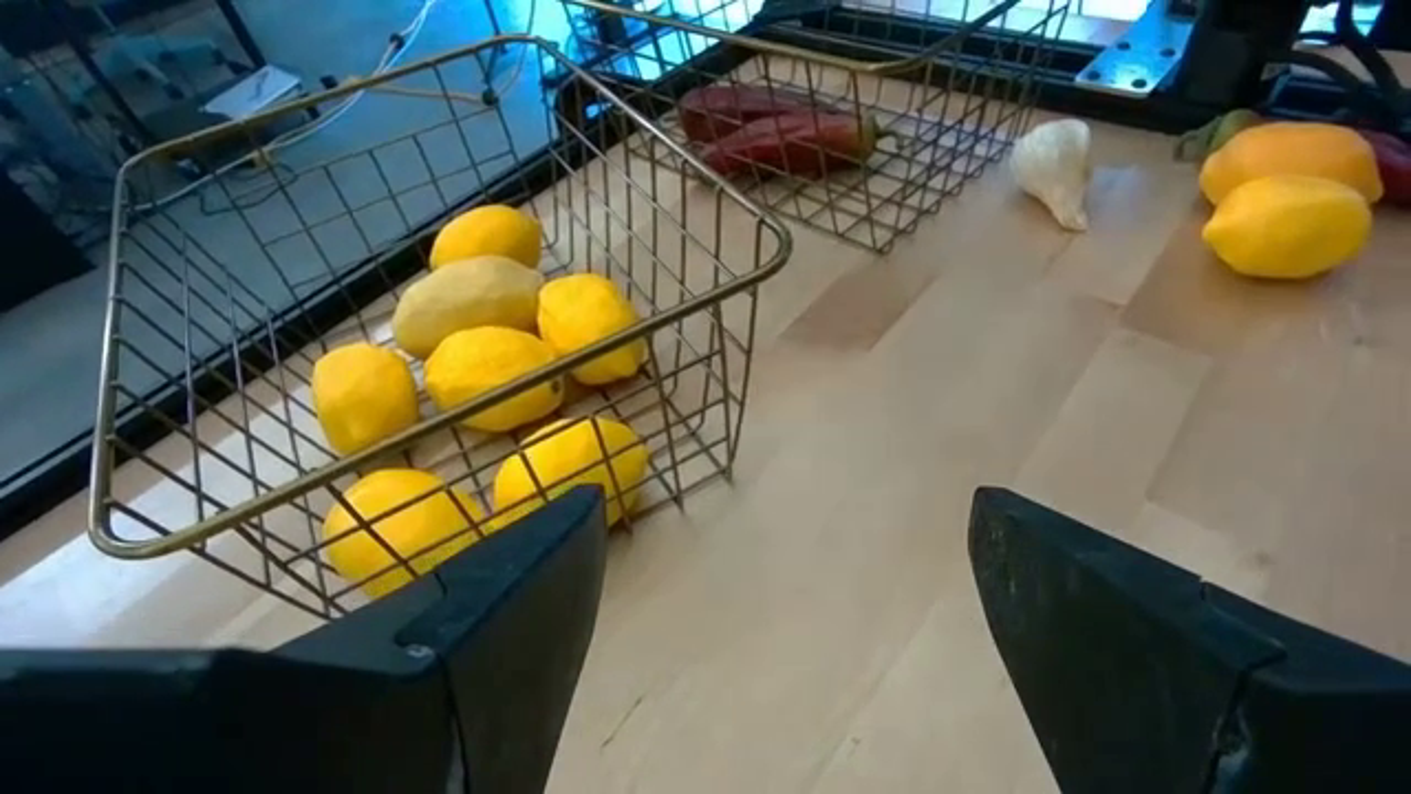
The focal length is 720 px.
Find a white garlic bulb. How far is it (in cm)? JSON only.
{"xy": [1050, 166], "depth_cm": 42.0}
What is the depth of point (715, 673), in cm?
26.8
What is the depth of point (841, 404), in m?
0.352
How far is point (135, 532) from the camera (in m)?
0.349
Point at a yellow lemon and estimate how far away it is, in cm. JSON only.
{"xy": [424, 528], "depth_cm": 27.5}
